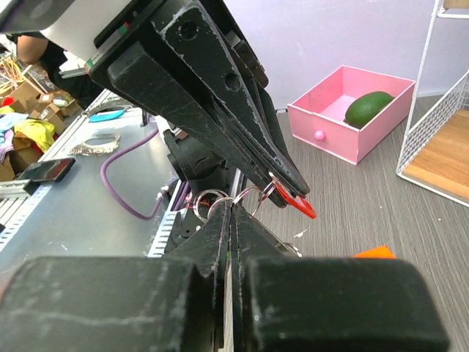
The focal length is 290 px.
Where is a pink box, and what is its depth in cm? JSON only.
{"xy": [344, 88], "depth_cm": 60.6}
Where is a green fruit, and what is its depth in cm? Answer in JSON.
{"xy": [367, 106], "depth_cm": 48.6}
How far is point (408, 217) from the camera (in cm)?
39.6
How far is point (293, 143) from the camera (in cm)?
56.3
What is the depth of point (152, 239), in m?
0.484
